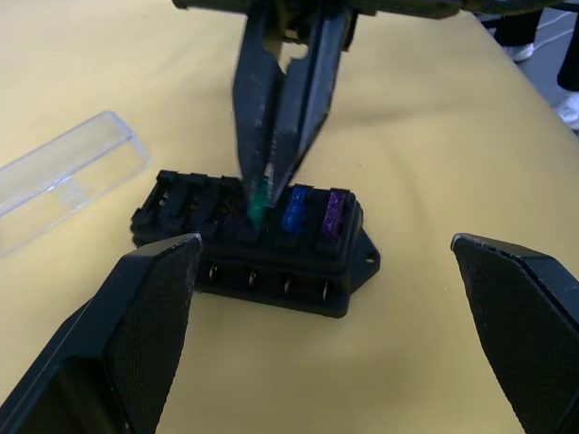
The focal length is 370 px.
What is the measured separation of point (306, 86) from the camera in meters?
0.12

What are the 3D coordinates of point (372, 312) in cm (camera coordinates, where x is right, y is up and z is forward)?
(3.2, -3.7, 14.3)

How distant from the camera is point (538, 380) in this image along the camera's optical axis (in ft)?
0.22

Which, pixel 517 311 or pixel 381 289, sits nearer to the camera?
pixel 517 311

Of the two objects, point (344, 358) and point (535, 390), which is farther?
point (344, 358)

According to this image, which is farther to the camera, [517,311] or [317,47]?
[317,47]

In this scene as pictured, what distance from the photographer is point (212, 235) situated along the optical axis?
0.477ft

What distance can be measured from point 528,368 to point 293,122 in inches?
3.62

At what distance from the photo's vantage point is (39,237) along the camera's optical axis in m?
0.20

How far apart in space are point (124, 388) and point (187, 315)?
30mm

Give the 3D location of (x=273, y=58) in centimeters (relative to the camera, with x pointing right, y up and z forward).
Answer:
(-0.5, 5.3, 12.3)

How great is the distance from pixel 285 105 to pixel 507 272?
82mm

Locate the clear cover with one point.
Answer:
[61, 179]

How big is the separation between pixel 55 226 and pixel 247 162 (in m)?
0.13

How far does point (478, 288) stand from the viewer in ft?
0.29

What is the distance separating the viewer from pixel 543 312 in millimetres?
66

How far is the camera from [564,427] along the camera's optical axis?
2.41 inches

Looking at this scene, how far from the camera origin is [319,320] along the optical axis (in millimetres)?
145
